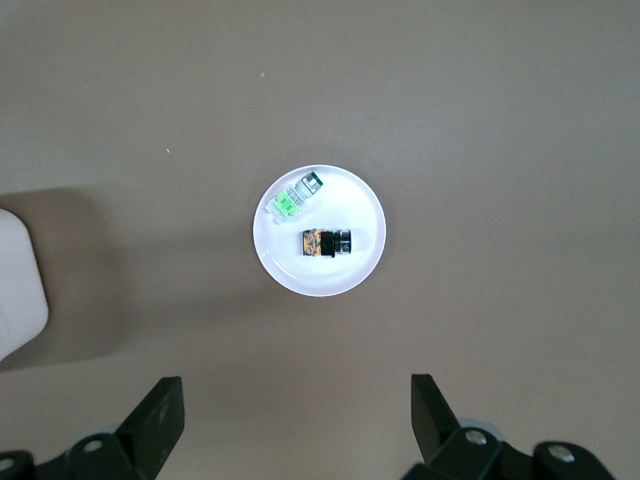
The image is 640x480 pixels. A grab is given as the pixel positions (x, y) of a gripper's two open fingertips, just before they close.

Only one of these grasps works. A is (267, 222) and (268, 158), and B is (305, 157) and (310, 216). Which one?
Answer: B

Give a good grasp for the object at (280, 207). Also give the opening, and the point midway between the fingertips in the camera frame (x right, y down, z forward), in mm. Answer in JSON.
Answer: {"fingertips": [[300, 158], [301, 223]], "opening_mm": 90, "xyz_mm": [-30, -70, 540]}

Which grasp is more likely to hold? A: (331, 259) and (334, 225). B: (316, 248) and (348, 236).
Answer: A

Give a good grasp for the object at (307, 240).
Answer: [[326, 222], [326, 261]]

